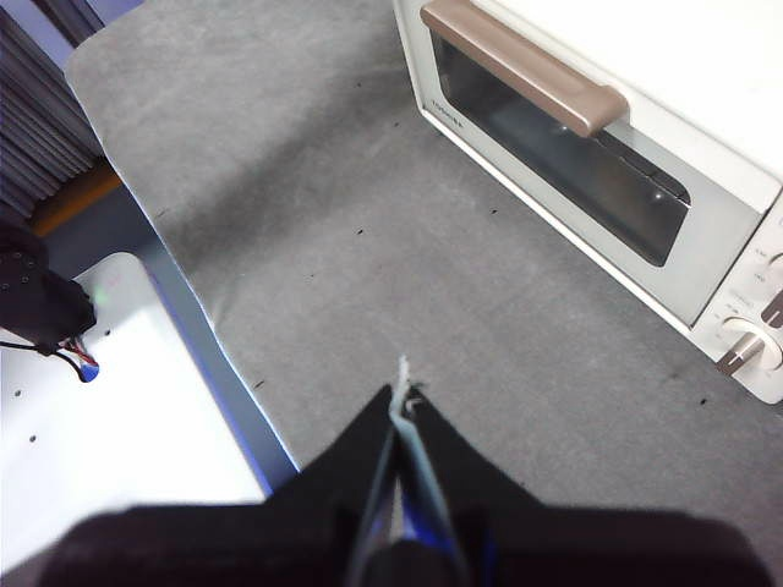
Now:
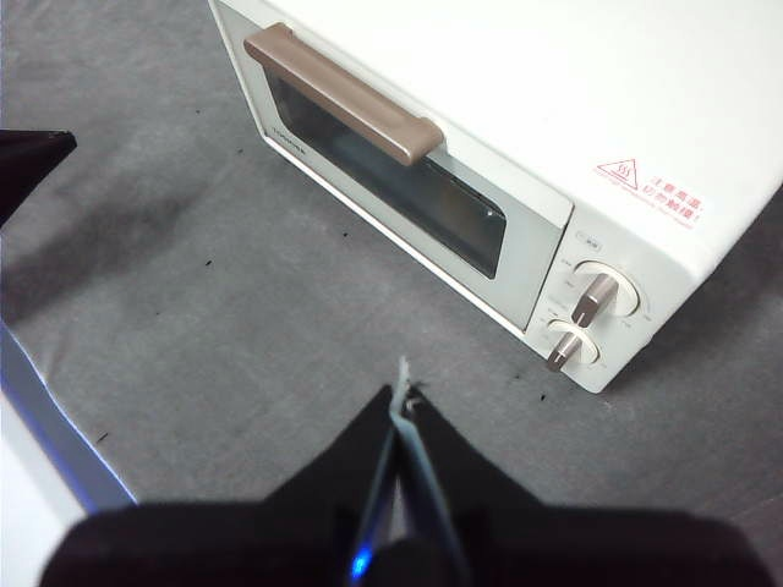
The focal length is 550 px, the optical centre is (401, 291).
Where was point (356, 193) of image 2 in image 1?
[512, 169]
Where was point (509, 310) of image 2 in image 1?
[676, 302]
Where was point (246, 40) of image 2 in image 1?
[423, 8]
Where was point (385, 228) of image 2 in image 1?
[539, 206]
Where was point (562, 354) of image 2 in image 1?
[739, 355]
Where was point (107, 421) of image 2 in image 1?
[263, 369]
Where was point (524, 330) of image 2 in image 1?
[691, 326]
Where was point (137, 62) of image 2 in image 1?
[307, 37]
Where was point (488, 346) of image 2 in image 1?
[643, 340]
